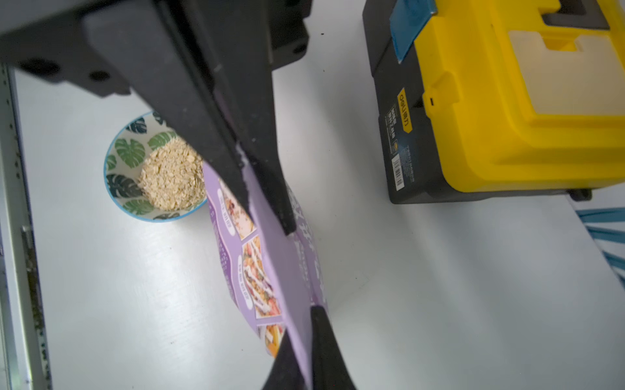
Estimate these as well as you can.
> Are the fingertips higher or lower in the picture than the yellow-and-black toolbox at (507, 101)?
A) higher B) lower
B
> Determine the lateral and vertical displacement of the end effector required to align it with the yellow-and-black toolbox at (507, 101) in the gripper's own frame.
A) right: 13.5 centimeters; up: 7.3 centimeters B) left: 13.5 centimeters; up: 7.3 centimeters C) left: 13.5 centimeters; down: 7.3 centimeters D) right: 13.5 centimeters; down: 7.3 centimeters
A
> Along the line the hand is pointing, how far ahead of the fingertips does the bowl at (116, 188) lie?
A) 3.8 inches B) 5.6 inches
B
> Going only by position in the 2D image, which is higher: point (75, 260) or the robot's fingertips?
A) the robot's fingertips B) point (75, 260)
B
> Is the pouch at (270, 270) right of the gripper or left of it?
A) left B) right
A
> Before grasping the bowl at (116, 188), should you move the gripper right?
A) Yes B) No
B
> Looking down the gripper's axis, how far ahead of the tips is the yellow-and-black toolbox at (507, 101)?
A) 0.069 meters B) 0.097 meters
B
